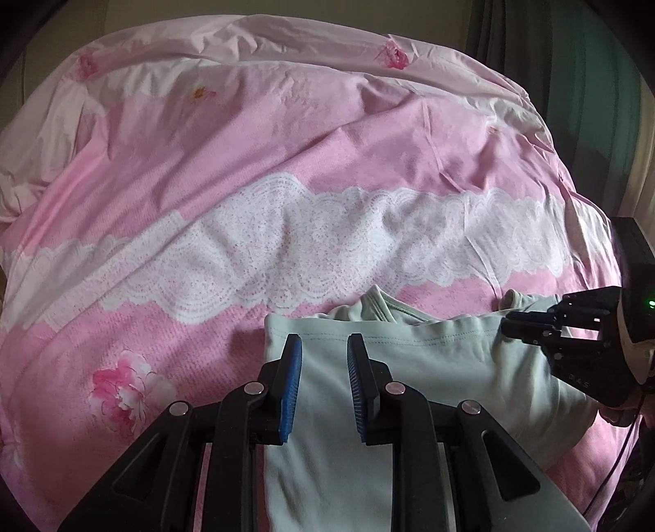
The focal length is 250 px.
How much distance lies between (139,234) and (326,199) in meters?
0.191

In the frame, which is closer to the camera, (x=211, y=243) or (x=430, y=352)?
(x=430, y=352)

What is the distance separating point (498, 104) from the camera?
0.412 m

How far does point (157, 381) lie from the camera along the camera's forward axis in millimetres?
137

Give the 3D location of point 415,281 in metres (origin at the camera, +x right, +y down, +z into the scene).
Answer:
(0.085, 0.003, 0.223)

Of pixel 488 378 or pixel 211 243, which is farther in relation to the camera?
pixel 211 243

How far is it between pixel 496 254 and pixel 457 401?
19.3 centimetres

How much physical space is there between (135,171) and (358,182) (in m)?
0.296

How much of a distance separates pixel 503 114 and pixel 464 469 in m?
0.743

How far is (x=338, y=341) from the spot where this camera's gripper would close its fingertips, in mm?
41

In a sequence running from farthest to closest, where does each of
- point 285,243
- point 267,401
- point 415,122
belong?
point 415,122
point 285,243
point 267,401

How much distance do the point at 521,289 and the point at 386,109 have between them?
0.308 meters

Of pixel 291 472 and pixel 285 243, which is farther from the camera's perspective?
pixel 285 243

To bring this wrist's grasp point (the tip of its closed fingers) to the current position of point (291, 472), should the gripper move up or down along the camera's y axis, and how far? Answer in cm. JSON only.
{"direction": "down", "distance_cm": 6.6}

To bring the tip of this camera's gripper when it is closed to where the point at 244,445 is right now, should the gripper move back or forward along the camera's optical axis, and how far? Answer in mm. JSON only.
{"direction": "back", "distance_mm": 77}

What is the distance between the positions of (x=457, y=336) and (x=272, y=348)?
0.139m

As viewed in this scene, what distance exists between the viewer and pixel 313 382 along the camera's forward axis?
0.141m

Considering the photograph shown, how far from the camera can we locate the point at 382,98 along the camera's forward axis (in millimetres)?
318

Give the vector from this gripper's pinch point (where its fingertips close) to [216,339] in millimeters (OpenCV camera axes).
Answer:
(-79, 11, 40)

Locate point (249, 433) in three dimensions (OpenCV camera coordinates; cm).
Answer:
(-2.2, 4.6, 6.2)

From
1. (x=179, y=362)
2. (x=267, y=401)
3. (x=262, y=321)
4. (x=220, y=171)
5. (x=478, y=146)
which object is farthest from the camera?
(x=478, y=146)

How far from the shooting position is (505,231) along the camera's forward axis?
0.880ft

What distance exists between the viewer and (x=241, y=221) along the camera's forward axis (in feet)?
0.692

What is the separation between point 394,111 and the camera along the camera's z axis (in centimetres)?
30.0

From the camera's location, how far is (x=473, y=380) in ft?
0.493

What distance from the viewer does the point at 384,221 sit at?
24.8cm

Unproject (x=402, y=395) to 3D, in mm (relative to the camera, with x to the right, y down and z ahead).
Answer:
(27, 40, 76)
